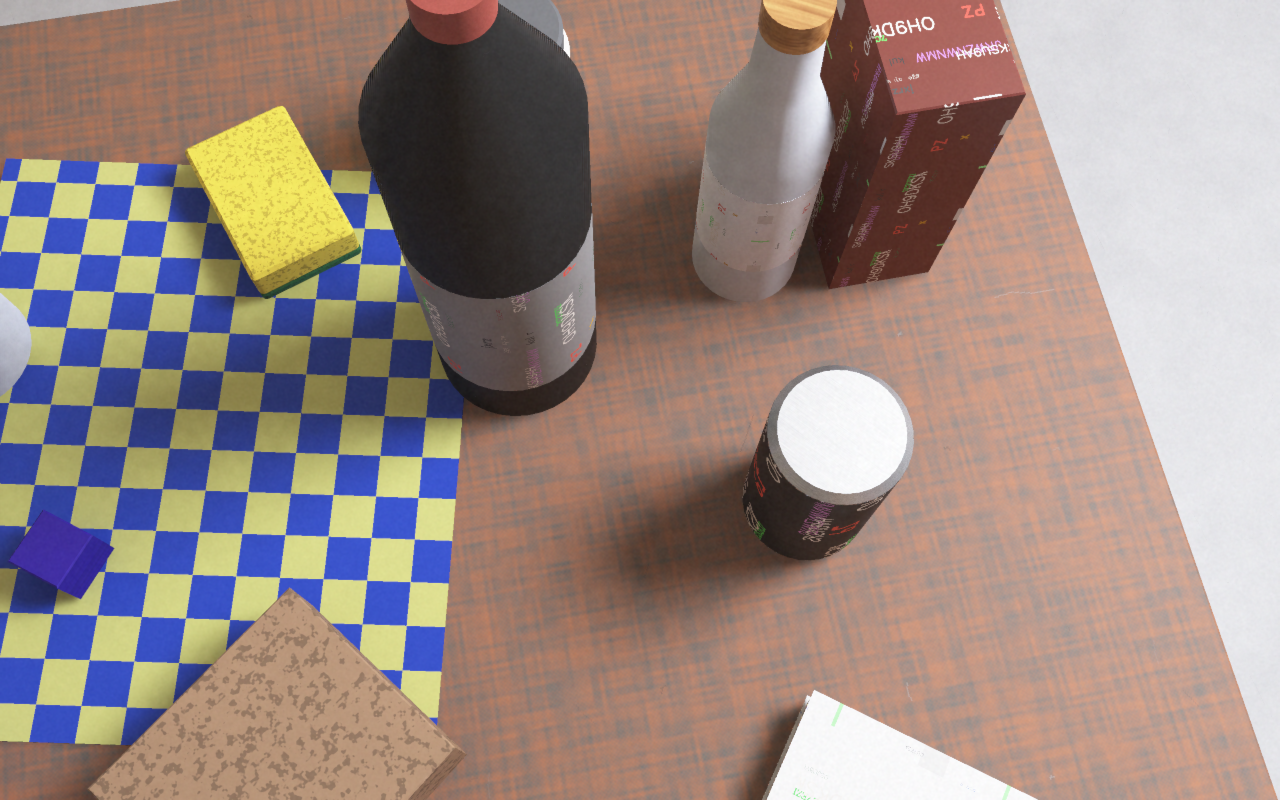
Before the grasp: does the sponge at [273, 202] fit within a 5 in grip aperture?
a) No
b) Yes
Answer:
b
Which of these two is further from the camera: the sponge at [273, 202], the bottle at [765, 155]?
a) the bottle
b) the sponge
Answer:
b
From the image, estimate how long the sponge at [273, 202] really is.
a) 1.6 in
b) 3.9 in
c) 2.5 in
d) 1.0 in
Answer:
b
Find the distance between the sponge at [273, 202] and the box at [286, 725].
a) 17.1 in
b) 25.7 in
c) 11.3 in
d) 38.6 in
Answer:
c
